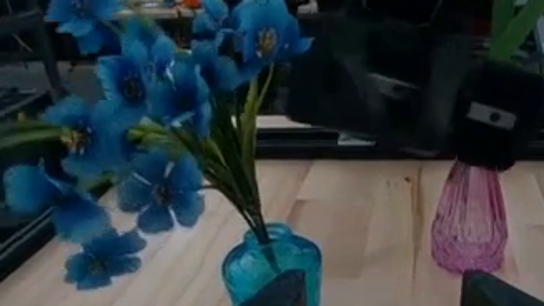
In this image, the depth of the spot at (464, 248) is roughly 44.0 cm.
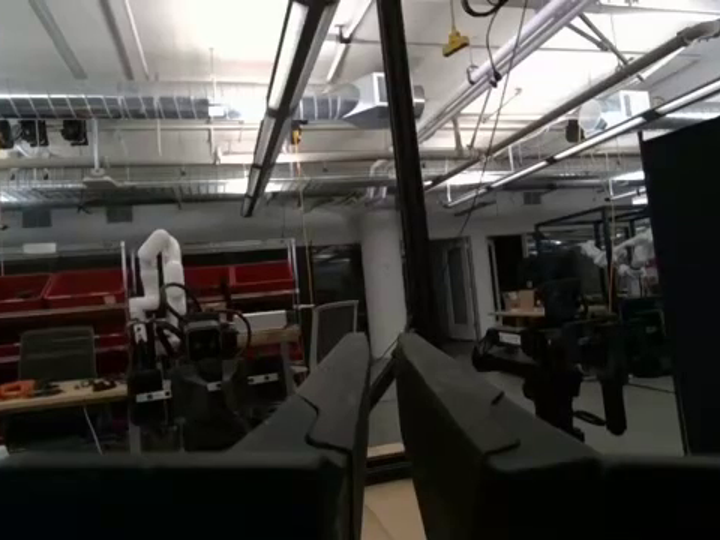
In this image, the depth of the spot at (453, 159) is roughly 486.2 cm.
